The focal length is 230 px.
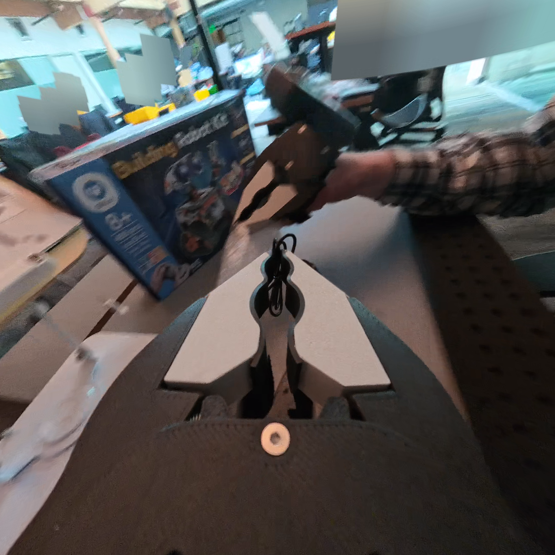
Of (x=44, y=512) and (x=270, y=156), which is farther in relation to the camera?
(x=270, y=156)

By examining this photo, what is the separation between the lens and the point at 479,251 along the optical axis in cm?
29.6

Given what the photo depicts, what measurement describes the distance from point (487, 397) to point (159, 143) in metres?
0.457

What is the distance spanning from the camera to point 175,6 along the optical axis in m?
4.857

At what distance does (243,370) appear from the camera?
6.8 centimetres

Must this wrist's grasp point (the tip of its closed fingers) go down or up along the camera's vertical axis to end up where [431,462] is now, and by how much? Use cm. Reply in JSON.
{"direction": "down", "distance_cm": 5.2}

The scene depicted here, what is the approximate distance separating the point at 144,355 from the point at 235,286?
0.043 meters

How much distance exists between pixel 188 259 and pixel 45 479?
1.025 ft

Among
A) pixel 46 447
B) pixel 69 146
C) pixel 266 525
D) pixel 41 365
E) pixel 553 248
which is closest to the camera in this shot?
pixel 266 525

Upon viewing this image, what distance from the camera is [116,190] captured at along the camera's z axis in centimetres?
29.8

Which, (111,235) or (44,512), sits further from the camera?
(111,235)

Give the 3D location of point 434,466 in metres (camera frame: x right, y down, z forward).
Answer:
(0.031, 0.037, 0.045)

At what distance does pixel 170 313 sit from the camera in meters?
0.382

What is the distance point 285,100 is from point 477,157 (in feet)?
0.932

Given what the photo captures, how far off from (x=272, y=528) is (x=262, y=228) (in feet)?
0.911

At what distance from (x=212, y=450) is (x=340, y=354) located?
0.042 metres

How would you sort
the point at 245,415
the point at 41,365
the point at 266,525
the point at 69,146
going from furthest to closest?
the point at 69,146
the point at 41,365
the point at 245,415
the point at 266,525

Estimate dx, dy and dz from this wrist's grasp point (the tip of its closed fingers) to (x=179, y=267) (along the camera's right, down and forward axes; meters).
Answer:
(-0.174, -0.002, 0.263)

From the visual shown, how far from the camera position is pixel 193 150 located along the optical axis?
35.8 centimetres

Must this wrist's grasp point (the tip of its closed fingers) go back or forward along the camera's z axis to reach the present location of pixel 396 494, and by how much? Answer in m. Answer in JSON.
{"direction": "back", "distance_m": 0.110}

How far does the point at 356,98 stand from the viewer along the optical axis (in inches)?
53.00

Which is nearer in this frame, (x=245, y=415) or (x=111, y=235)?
(x=245, y=415)

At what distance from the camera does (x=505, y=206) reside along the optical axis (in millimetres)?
328

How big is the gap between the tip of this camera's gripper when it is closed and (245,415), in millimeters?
188

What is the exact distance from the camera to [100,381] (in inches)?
12.44

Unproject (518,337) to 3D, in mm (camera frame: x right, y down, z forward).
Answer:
(224, 55, 216)

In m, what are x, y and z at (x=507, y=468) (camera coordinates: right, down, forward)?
(0.163, 0.135, 0.165)
